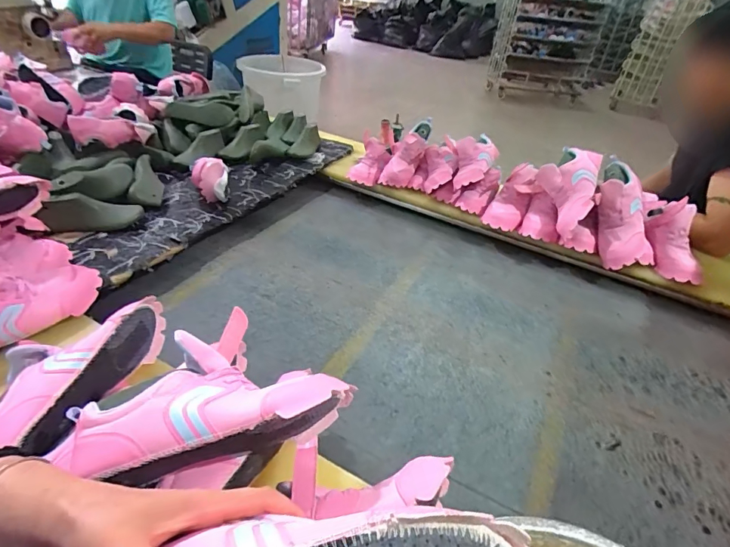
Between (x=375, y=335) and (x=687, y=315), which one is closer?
(x=375, y=335)

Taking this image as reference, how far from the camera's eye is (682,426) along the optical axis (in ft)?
2.39

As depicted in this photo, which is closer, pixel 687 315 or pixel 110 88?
pixel 687 315

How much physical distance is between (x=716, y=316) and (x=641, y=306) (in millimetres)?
176

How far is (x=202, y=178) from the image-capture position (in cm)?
102.6

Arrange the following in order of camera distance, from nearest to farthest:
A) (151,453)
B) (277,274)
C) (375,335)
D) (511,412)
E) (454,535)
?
1. (454,535)
2. (151,453)
3. (511,412)
4. (375,335)
5. (277,274)

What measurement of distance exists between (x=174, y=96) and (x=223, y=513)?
57.33 inches

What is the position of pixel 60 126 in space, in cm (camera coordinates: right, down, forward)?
(-84.2, -40.7, 119.0)

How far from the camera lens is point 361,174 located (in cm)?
123.7

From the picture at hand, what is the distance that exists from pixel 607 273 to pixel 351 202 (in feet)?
2.25

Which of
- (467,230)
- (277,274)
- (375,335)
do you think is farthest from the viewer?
(467,230)

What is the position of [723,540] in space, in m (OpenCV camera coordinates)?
(0.485, 0.361, 0.582)

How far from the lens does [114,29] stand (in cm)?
181.9

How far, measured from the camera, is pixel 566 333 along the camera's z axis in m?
0.89

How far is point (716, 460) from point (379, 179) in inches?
36.86

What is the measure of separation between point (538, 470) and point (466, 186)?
28.85 inches

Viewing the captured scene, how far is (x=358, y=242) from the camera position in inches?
42.48

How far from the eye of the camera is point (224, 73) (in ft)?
8.41

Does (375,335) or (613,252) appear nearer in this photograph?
(375,335)

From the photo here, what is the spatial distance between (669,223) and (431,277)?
59.5 centimetres

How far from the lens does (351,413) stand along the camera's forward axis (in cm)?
66.6

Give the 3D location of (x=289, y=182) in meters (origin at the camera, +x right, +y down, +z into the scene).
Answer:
(-0.213, -0.256, 1.209)

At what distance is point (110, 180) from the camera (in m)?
0.95
